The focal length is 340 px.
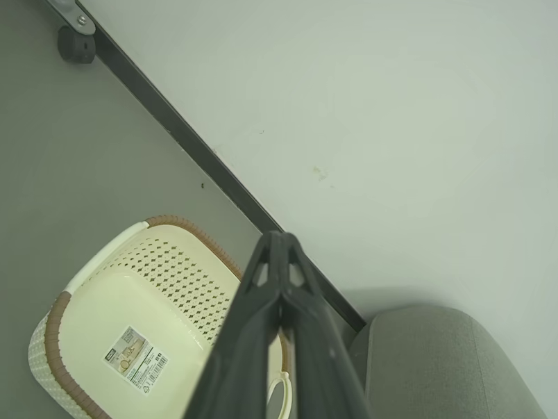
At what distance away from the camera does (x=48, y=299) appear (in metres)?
0.426

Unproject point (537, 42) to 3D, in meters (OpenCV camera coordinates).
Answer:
(0.354, -0.228, 0.466)

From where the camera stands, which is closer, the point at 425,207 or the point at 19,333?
the point at 19,333

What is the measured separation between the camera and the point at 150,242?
0.455 meters

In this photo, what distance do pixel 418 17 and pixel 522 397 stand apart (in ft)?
2.413

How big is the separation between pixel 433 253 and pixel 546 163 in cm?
24.9

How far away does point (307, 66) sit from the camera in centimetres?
55.6

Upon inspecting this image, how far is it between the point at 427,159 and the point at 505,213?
0.585 ft

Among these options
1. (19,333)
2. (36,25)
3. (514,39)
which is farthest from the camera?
(36,25)

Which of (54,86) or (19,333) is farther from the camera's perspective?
(54,86)

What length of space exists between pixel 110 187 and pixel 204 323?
0.916 ft

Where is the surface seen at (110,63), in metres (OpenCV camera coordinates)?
(-0.320, -0.276, 0.646)

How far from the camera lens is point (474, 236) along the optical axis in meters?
0.645

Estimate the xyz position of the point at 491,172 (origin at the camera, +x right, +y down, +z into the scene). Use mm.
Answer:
(360, -62, 574)

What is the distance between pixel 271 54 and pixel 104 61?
1.089 feet

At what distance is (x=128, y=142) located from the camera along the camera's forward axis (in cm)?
64.1

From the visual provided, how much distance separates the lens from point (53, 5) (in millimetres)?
536

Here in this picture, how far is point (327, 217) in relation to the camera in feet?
2.305

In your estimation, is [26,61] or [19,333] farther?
[26,61]

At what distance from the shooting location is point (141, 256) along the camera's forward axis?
0.466 metres

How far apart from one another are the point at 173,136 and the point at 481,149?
0.569 metres

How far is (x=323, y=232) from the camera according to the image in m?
0.727

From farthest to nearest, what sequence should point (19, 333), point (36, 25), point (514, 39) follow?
point (36, 25) → point (514, 39) → point (19, 333)
